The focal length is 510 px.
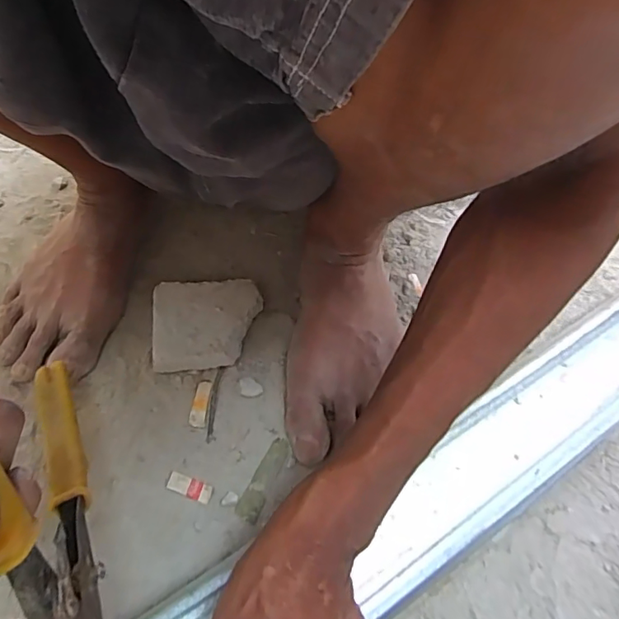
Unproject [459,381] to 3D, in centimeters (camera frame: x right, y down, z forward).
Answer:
(7.8, 3.5, 28.9)

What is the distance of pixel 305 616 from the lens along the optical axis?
0.862 feet

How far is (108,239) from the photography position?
1.317 ft

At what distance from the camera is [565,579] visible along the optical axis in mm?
372

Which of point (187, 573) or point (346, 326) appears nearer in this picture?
point (187, 573)

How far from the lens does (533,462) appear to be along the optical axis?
40.4cm

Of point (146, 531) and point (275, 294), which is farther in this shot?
point (275, 294)

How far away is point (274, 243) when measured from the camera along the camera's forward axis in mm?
487

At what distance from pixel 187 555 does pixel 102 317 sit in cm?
18.3

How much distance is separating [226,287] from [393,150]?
0.259 metres

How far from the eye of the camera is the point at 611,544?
0.387m

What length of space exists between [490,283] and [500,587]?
0.677 feet

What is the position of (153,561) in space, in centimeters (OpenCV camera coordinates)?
(-10.1, 15.6, 33.9)

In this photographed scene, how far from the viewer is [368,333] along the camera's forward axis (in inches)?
16.01

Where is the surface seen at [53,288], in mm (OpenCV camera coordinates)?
(-212, -19, 398)

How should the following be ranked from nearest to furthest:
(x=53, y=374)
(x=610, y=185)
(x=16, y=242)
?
(x=610, y=185), (x=53, y=374), (x=16, y=242)

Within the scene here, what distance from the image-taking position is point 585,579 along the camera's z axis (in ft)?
1.229

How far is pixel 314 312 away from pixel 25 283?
0.244 meters

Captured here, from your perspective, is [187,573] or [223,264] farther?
[223,264]

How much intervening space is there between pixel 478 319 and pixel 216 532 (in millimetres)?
217

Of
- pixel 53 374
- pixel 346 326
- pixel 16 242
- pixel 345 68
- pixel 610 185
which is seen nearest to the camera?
pixel 345 68

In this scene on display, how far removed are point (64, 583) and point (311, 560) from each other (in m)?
0.116

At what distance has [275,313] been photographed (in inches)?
17.52
